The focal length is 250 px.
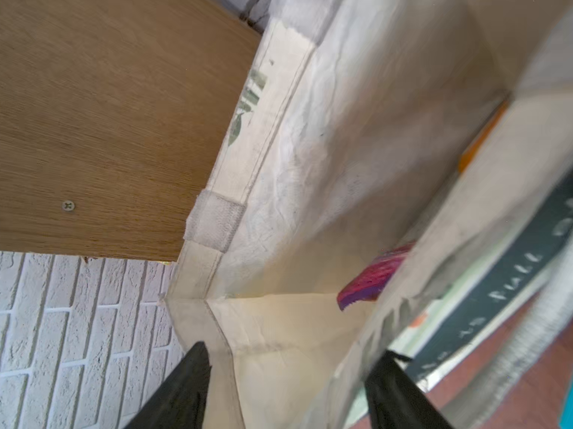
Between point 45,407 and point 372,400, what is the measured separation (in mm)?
782

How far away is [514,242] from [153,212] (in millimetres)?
261

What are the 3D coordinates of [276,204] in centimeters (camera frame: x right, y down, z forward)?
(-0.8, -0.7, 19.6)

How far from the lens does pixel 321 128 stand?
181mm

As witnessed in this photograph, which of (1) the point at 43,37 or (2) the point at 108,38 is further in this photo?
(2) the point at 108,38

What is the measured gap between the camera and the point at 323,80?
16.6cm

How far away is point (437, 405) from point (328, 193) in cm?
23.4

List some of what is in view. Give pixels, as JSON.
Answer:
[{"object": "purple snack packet", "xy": [372, 276]}]

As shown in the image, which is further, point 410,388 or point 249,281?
point 249,281

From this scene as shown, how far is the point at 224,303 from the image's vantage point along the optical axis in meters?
0.20

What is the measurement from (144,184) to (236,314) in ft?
0.45

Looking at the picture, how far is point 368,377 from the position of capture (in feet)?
0.27

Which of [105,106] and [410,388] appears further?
[105,106]

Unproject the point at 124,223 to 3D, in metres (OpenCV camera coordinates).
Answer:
(-0.141, 0.007, 0.218)

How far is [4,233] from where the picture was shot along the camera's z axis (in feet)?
0.57

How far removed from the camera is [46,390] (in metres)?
0.54

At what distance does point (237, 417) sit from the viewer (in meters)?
0.14

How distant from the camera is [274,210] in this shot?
197 mm
